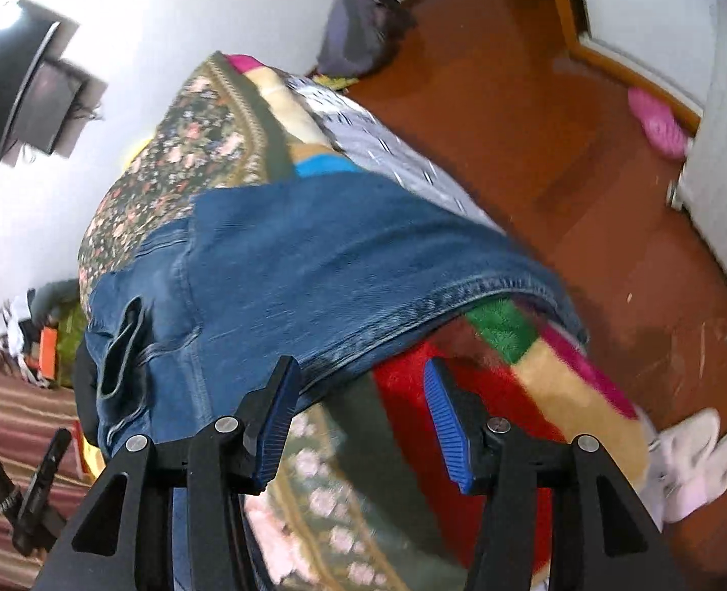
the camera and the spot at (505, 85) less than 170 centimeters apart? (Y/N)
Y
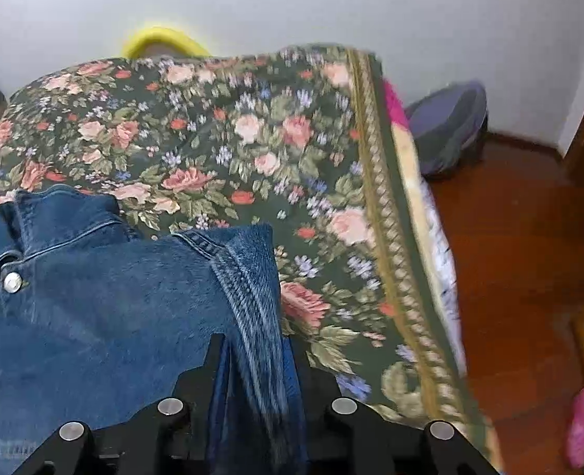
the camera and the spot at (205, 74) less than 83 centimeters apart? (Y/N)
Y
